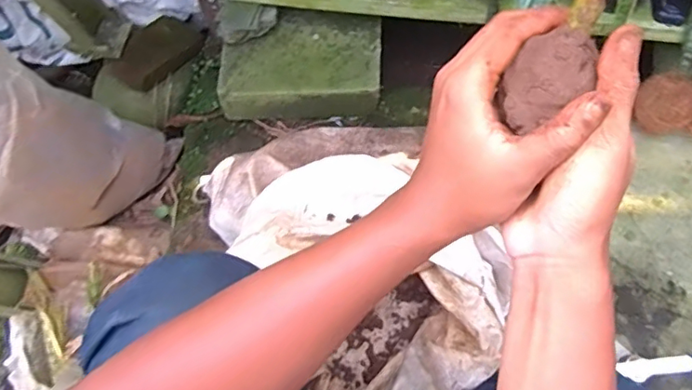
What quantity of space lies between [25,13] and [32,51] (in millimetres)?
72

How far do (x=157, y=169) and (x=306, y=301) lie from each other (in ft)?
2.26

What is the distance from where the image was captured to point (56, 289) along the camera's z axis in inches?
34.06

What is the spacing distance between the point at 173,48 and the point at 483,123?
0.82 metres

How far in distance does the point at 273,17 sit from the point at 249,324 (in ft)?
2.21

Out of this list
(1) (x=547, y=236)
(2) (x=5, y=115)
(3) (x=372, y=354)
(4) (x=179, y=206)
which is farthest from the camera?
(4) (x=179, y=206)

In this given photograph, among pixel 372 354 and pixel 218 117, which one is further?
pixel 218 117

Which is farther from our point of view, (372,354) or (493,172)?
(372,354)

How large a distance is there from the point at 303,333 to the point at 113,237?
26.08 inches

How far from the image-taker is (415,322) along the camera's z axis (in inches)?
32.79

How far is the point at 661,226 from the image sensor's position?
0.86m

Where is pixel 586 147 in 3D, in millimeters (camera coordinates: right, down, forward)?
(125, -25, 272)

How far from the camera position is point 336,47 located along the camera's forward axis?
3.053 ft

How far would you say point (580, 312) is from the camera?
295 mm

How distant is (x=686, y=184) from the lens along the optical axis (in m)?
0.88

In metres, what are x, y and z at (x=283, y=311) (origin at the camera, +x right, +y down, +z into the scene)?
(-0.035, 0.068, 0.345)

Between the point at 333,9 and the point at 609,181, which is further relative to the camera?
the point at 333,9

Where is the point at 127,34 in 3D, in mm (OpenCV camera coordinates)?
(-365, -275, 970)

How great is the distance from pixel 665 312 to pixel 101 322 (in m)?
0.78

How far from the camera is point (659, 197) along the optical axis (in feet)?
2.88

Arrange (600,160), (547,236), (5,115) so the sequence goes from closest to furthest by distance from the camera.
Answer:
(600,160), (547,236), (5,115)

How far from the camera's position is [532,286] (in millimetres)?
314

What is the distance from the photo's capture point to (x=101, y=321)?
17.60 inches
